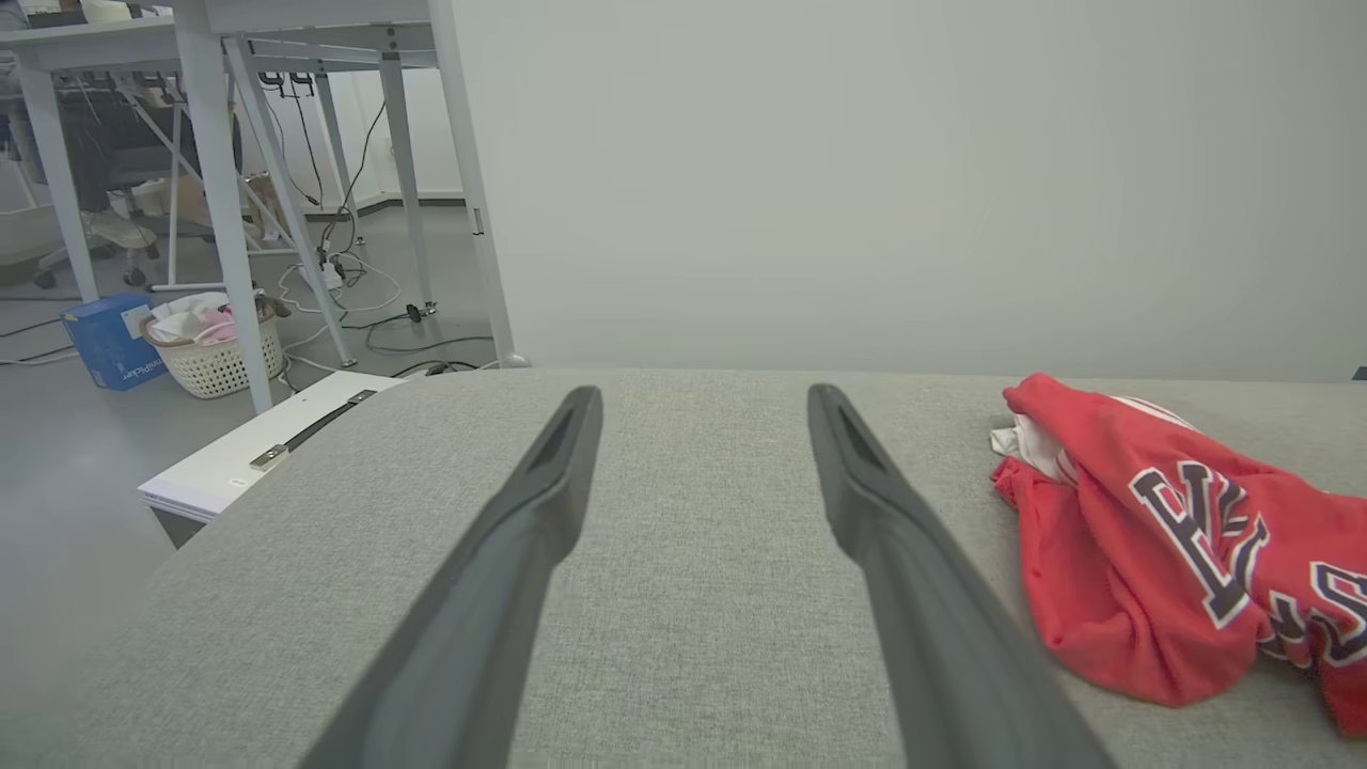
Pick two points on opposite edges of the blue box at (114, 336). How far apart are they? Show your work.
Physical size ~ 20.8 cm
Opposite edges: (102, 299), (131, 387)
Size in pixels = sqrt((131 - 102)**2 + (387 - 299)**2) = 93 px
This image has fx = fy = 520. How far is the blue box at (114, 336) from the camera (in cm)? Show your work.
Distance from the camera = focal length * physical size / size in pixels = 520 * 20.8 / 93 = 116.3 cm
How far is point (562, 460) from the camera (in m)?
0.083
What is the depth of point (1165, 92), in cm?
50.3
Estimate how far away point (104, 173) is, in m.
1.635
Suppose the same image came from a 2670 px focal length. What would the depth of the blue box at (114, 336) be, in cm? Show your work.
Distance from the camera = focal length * physical size / size in pixels = 2670 * 20.8 / 93 = 597.2 cm
